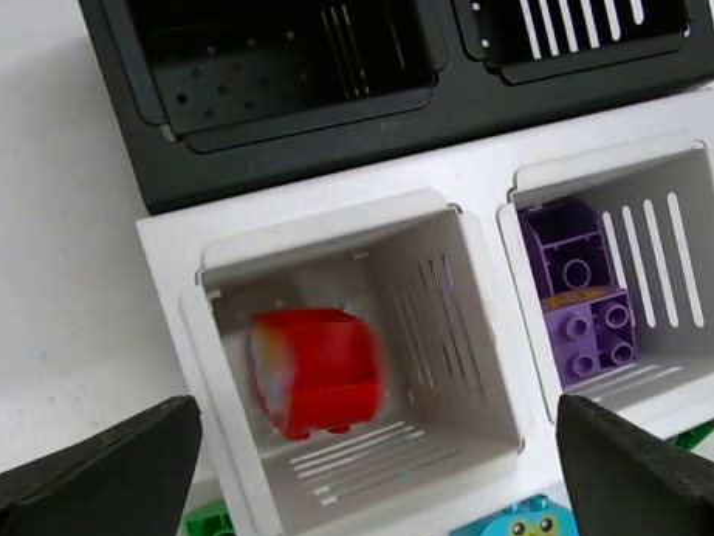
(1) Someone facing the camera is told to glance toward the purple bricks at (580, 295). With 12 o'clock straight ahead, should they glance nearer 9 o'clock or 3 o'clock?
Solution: 9 o'clock
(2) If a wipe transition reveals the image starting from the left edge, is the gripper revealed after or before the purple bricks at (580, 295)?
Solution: Before
